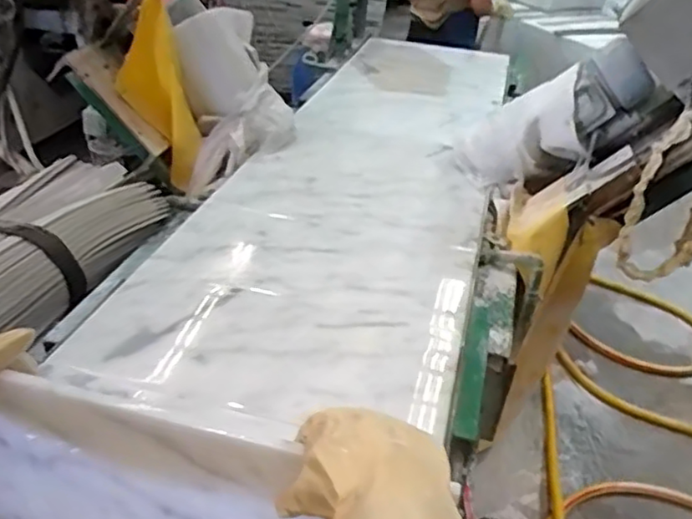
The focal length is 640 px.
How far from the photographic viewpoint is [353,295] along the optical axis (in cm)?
115.7

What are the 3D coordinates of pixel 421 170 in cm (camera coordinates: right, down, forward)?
(19.6, -22.4, 173.8)

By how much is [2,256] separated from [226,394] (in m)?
0.63

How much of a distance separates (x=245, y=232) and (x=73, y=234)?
1.176 ft

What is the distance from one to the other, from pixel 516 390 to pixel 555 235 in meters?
0.42

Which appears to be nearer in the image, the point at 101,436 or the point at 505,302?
the point at 101,436

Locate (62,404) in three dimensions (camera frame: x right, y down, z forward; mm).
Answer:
(-224, 114, 484)

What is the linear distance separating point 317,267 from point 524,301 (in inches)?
20.52

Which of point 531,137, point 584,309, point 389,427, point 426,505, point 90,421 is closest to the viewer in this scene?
point 426,505

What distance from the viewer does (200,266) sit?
3.928 ft

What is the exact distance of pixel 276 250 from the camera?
4.215 ft

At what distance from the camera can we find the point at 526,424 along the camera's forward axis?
1.92m

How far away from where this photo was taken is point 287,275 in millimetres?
1181

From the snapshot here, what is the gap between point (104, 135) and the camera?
2444mm

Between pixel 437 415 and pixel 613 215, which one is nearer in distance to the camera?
pixel 437 415

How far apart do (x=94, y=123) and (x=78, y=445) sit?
6.896 ft

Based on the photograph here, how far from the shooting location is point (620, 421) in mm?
2004

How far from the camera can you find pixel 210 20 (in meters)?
1.70

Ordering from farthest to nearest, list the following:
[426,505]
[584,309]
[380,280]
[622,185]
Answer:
[584,309]
[622,185]
[380,280]
[426,505]

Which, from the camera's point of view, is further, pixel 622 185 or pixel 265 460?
pixel 622 185

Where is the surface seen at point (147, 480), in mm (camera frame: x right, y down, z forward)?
(-166, 185, 508)

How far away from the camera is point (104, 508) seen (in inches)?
20.99

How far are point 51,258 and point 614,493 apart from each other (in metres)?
1.54
